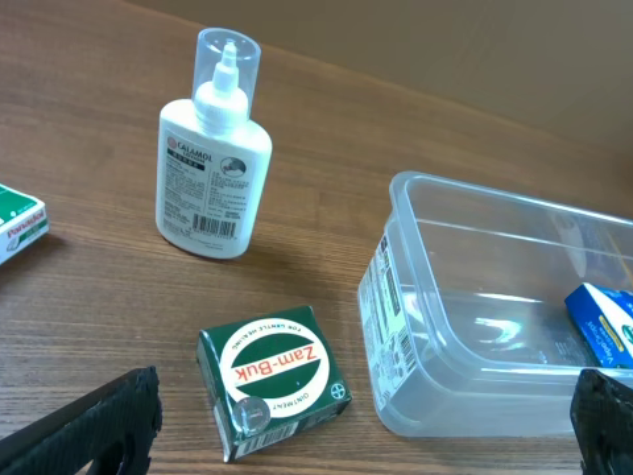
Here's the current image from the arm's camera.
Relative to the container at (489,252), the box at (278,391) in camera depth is closer.
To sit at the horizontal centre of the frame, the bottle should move right.
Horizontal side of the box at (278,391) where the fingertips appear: right
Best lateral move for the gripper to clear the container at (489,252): left.
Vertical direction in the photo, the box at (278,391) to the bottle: up.
